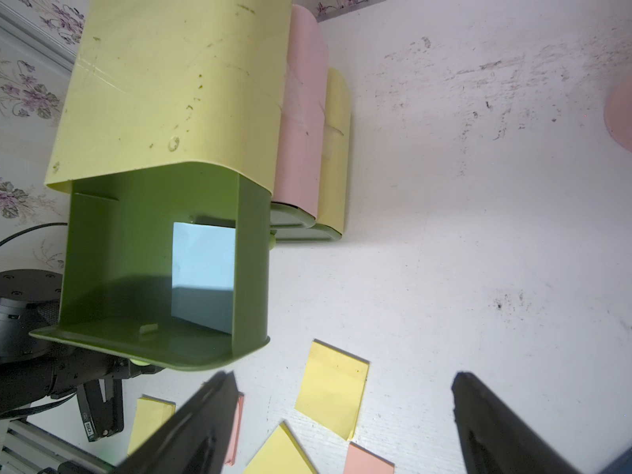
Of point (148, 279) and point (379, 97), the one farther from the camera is point (379, 97).
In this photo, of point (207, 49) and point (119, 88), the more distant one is point (119, 88).
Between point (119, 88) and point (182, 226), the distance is 4.1in.
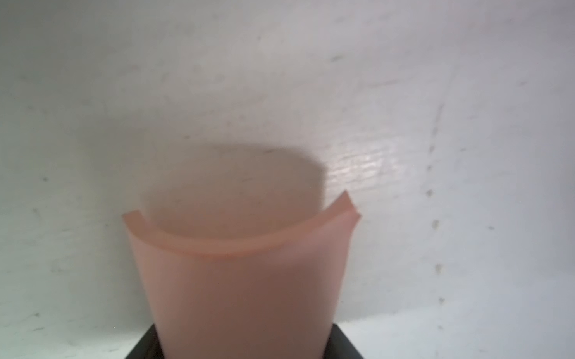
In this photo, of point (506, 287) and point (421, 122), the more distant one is point (506, 287).
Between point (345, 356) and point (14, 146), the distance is 4.3in.
